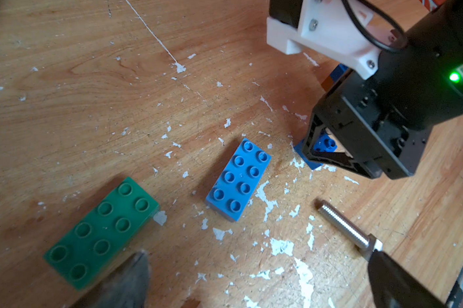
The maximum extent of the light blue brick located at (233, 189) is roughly 6.4 cm.
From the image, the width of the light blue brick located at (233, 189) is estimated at 3.2 cm.
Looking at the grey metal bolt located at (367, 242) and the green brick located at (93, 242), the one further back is the grey metal bolt.
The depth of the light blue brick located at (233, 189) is 18.7 cm.
